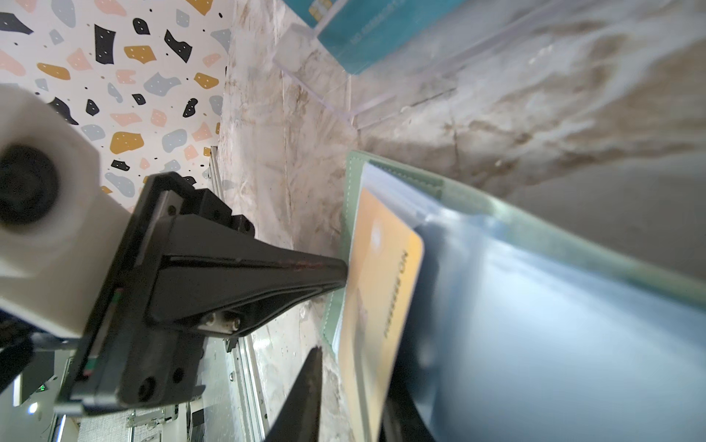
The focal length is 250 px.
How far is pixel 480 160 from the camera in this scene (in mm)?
77

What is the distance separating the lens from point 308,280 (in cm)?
11.2

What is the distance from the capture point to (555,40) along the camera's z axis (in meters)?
0.062

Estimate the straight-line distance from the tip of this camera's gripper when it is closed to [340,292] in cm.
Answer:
4.0

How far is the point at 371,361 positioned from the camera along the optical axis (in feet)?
0.285

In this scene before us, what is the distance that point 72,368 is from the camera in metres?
0.092

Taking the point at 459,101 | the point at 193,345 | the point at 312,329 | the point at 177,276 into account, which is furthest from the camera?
the point at 312,329

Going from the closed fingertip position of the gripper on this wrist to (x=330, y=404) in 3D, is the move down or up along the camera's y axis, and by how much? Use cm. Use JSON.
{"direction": "down", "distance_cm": 5.2}

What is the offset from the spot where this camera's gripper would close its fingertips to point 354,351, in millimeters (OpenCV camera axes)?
(4, 0, 5)

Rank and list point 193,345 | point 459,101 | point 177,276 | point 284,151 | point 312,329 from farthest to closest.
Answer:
point 284,151
point 312,329
point 193,345
point 177,276
point 459,101

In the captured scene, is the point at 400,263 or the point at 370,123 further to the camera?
the point at 370,123

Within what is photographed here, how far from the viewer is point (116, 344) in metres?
0.092

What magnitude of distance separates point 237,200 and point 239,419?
0.860ft

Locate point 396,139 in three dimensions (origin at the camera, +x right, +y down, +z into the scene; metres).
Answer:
(0.021, -0.031, 0.105)

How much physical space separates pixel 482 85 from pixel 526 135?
0.021 metres

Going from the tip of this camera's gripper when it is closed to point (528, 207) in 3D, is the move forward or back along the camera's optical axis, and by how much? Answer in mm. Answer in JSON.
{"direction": "back", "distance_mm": 28}

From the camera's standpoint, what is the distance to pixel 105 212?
105mm

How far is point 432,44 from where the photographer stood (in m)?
0.087

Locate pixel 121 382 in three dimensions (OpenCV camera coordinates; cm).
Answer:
(-7.9, 5.4, 8.7)

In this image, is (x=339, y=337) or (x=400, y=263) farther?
(x=339, y=337)

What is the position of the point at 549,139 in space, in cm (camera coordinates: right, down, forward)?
(5.1, -1.9, 6.3)

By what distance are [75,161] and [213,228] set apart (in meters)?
0.050

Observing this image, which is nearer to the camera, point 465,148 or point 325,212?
point 465,148

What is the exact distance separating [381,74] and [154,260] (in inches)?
4.86

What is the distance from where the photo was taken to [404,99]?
0.321 feet

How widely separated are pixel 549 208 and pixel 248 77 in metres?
0.342

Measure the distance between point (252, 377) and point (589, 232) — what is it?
320mm
